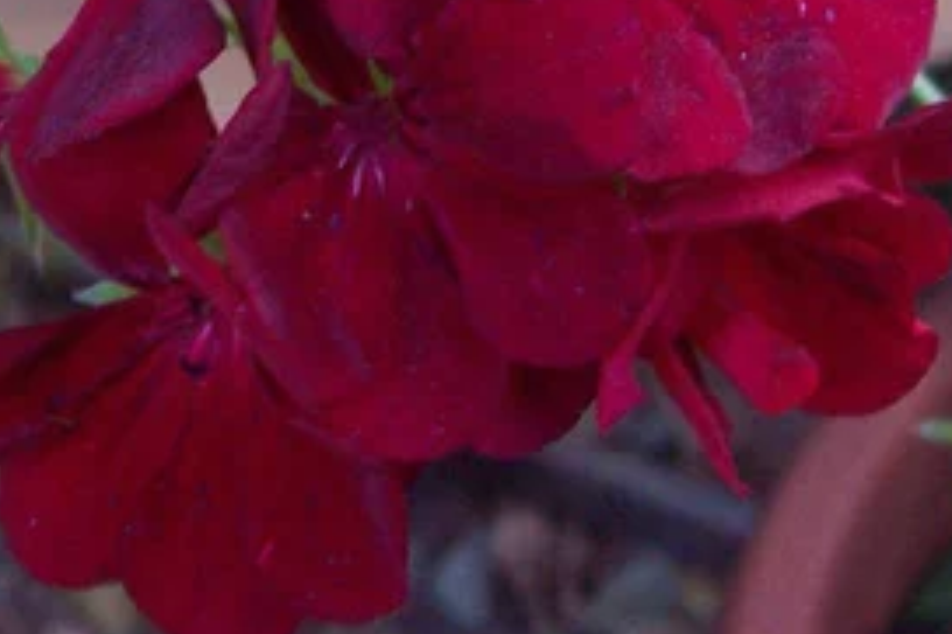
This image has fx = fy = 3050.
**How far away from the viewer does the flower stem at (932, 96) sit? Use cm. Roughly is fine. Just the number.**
29

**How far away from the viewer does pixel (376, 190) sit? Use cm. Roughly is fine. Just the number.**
23

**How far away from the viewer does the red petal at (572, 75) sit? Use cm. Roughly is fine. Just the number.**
22

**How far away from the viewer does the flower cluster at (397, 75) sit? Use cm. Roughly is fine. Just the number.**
23

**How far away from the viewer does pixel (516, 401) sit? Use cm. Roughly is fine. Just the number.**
24

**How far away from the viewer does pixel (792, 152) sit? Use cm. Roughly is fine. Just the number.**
23

